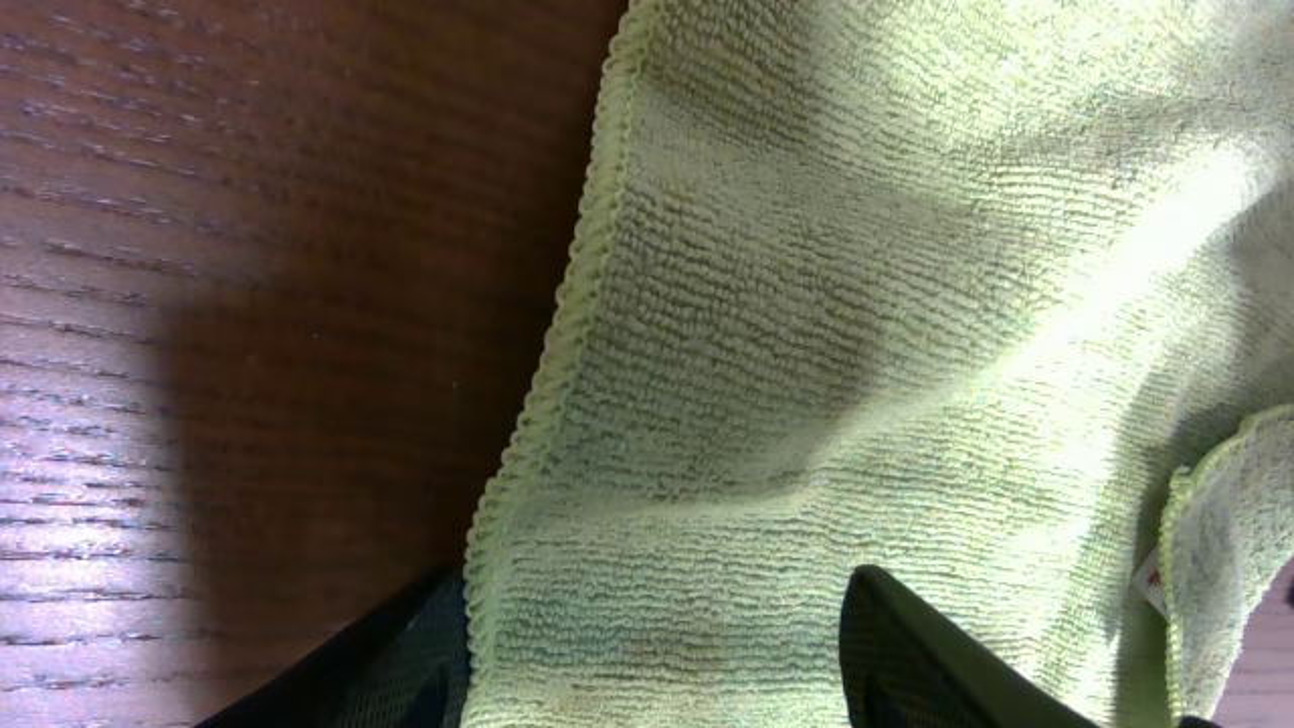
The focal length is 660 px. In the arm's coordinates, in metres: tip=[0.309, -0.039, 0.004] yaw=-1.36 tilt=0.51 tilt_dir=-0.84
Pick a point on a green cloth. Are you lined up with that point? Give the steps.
Green cloth: at (927, 292)
Where the gripper would land: (607, 553)
Offset right in the picture ≈ 0.063 m
Offset up in the picture ≈ 0.041 m
Picture right, in the arm's axes = (cos(yaw), sin(yaw)) = (cos(-1.36), sin(-1.36)) = (0.209, -0.978)
Picture up, in the arm's axes = (-sin(yaw), cos(yaw)) = (0.978, 0.209)
Move = offset right * picture right + offset up * picture up = 0.063 * (0.209, -0.978) + 0.041 * (0.978, 0.209) = (0.053, -0.053) m
Goal = tip + move = (0.309, -0.039) + (0.053, -0.053) = (0.362, -0.092) m
Length of the move = sqrt(0.053^2 + (-0.053)^2) = 0.075 m
Lined up (within 0.02 m)? 0.075 >= 0.02, so no
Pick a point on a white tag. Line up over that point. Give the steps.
White tag: at (1147, 579)
Where the gripper would land: (607, 553)
Offset right in the picture ≈ 0.162 m
Offset up in the picture ≈ -0.043 m
Picture right, in the arm's axes = (cos(yaw), sin(yaw)) = (cos(-1.36), sin(-1.36)) = (0.209, -0.978)
Picture up, in the arm's axes = (-sin(yaw), cos(yaw)) = (0.978, 0.209)
Move = offset right * picture right + offset up * picture up = 0.162 * (0.209, -0.978) + (-0.043) * (0.978, 0.209) = (-0.008, -0.167) m
Goal = tip + move = (0.309, -0.039) + (-0.008, -0.167) = (0.301, -0.206) m
Length of the move = sqrt((-0.008)^2 + (-0.167)^2) = 0.167 m
Already lined up (within 0.02 m)? 0.167 >= 0.02, so no
